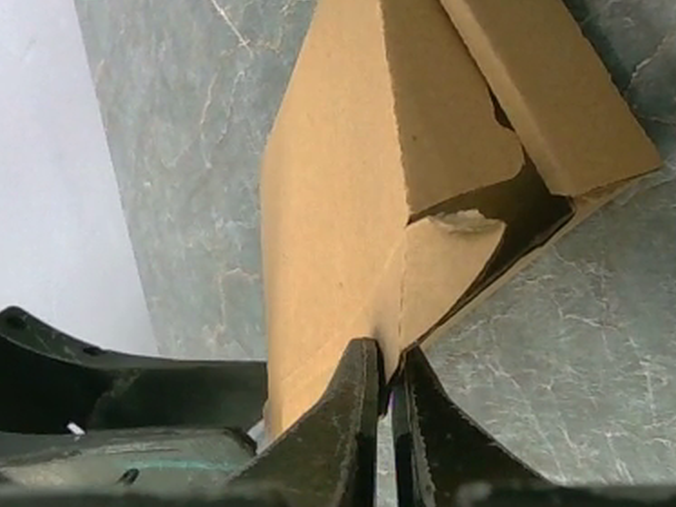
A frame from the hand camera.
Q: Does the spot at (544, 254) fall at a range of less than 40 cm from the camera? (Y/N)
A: Y.
